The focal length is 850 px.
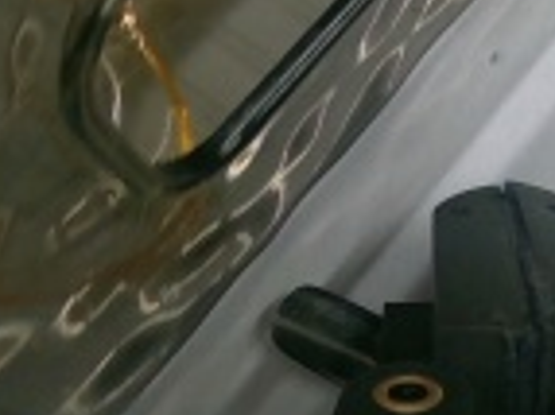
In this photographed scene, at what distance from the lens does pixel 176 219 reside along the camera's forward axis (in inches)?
3.60

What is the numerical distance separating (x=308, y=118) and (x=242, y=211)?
0.045 feet

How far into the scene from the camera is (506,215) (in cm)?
9.1

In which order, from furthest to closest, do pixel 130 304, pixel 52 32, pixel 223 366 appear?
1. pixel 223 366
2. pixel 130 304
3. pixel 52 32

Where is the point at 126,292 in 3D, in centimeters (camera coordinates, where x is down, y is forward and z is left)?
(0.9, 9.3, 1.6)

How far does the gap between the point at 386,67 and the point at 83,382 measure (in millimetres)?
54

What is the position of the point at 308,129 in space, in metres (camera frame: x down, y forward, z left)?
(-0.010, 0.105, -0.004)

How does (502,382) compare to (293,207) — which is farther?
(293,207)

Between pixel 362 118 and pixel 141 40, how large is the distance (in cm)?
3.5

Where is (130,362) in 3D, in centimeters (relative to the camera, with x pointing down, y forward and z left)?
(1.9, 10.7, 1.7)

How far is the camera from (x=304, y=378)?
0.374ft

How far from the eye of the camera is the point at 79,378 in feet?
0.327

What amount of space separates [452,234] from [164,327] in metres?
0.039

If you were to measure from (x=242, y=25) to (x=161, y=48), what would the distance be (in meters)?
0.012

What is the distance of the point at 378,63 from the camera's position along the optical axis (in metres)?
0.109

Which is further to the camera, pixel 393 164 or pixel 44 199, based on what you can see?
pixel 393 164

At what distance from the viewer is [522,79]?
12.1 centimetres

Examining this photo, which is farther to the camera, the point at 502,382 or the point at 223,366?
the point at 223,366

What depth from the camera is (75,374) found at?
3.83 inches

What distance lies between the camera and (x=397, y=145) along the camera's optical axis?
0.397 ft

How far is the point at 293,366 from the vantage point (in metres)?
0.115

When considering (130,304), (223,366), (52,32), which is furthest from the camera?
(223,366)

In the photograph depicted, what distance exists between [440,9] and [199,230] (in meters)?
0.047
